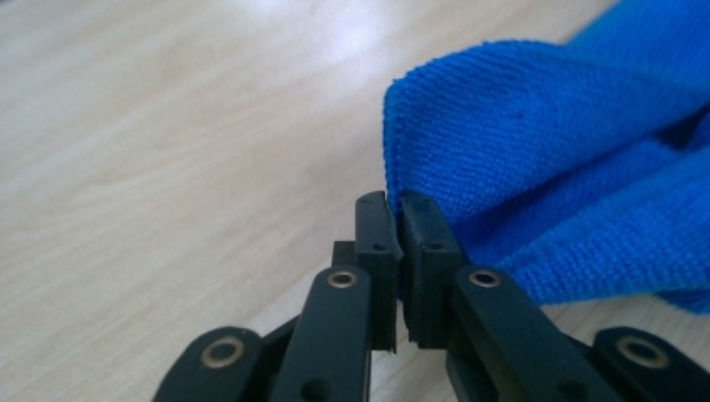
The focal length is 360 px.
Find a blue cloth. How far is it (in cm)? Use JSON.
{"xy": [548, 136], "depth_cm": 12.2}
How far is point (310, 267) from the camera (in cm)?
13.5
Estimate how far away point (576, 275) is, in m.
0.090
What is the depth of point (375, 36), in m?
0.199
